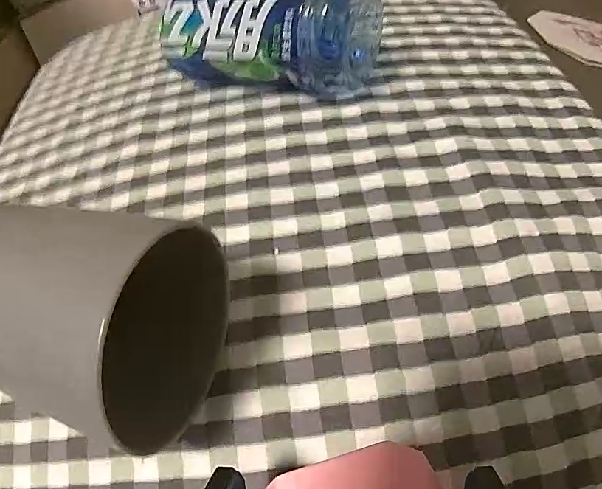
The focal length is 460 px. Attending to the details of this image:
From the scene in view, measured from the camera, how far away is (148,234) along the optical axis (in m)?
0.115

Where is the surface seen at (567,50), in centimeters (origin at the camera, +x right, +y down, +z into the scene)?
(44.8, -38.3, 66.4)

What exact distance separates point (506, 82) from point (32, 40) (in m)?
1.913

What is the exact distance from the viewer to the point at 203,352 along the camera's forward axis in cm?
15.9

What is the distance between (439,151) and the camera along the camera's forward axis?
0.215 meters

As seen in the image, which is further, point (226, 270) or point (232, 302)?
point (232, 302)

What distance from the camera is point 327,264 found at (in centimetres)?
18.2

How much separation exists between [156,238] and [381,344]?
89 millimetres

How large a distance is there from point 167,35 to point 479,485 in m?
0.262

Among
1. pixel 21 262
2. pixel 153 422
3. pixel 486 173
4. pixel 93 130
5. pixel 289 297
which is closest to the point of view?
pixel 21 262

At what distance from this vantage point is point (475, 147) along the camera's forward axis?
0.705 feet

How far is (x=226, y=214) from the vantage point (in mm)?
205

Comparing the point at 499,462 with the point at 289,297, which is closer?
the point at 499,462

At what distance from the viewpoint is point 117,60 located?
0.327m

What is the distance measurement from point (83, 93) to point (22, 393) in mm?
259

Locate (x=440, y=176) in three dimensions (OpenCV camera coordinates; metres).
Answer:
(0.064, -0.034, 0.205)

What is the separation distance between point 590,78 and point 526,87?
1.740 feet

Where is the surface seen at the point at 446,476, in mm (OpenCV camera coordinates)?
(47, 74, 128)

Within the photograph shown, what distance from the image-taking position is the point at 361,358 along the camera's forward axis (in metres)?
0.156

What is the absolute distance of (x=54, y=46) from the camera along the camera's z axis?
1.547 metres

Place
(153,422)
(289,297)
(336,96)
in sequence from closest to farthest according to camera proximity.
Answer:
(153,422), (289,297), (336,96)

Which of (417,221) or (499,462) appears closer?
(499,462)

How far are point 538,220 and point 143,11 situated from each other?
1.712 metres
